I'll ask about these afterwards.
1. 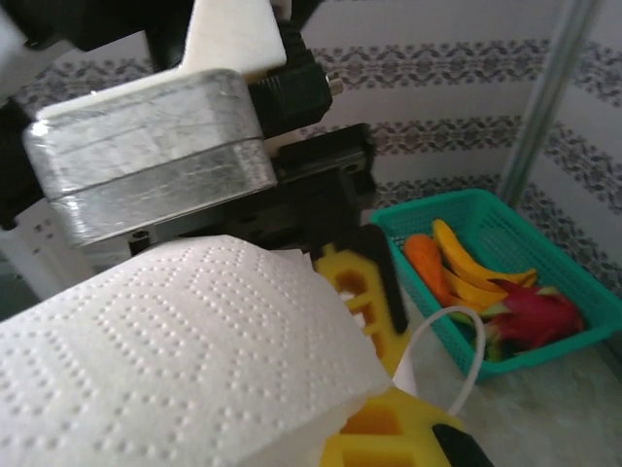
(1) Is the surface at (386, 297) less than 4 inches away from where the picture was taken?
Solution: No.
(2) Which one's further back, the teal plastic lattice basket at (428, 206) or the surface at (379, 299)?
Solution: teal plastic lattice basket at (428, 206)
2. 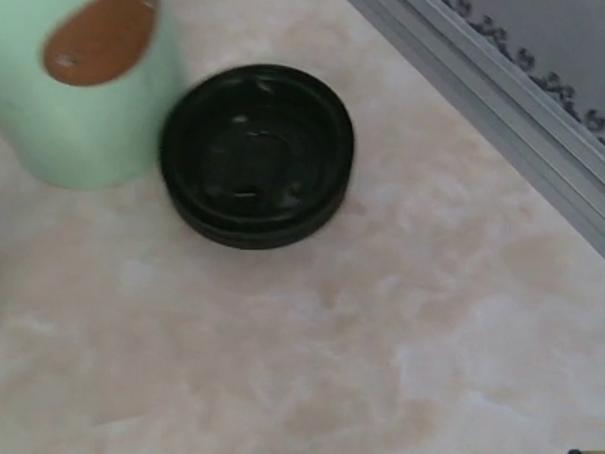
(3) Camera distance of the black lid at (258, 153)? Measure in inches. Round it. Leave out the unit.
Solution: 12
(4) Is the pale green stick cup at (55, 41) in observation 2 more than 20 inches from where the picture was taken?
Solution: No.
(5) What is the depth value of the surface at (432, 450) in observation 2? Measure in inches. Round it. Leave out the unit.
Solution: 10
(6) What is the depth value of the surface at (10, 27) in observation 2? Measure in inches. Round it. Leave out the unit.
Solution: 9
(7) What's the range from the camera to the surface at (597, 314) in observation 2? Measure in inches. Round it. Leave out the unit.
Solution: 11
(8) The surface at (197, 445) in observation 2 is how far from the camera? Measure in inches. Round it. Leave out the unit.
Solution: 10
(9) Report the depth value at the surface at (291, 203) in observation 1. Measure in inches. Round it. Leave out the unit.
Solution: 5
